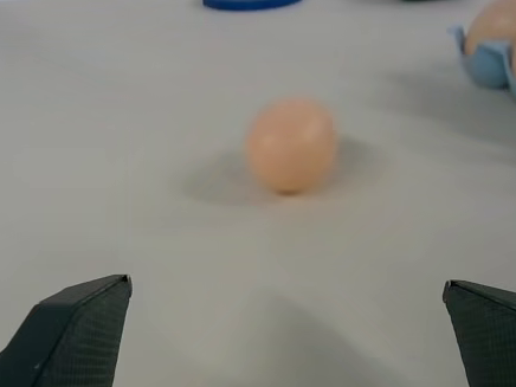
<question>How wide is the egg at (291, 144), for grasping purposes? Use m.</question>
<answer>Around 0.041m.</answer>
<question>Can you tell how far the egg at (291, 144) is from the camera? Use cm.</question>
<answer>Around 19.6cm.</answer>
